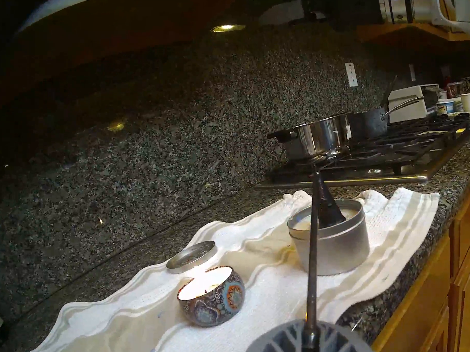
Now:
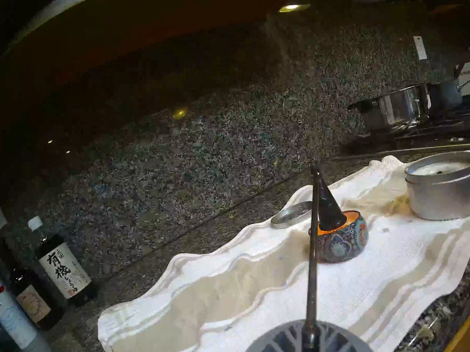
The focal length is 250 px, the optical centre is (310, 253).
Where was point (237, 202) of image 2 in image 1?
[150, 233]
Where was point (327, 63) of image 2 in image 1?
[252, 89]
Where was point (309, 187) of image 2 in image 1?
[216, 223]
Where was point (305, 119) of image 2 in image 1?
[227, 146]
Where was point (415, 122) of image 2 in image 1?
[334, 153]
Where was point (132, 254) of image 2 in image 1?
[39, 293]
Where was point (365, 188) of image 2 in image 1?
[270, 227]
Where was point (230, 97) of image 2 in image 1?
[143, 122]
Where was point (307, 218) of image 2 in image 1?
[204, 262]
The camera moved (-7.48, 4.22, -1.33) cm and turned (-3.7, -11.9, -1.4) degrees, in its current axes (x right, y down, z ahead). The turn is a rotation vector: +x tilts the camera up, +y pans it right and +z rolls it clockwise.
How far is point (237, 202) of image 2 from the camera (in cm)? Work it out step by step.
Same point in image 1: (150, 233)
Lens distortion: too large to triangulate
Estimated depth ≈ 69.4 cm
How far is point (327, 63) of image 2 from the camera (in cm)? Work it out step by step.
Same point in image 1: (252, 89)
Lens distortion: too large to triangulate
Estimated depth ≈ 75.6 cm
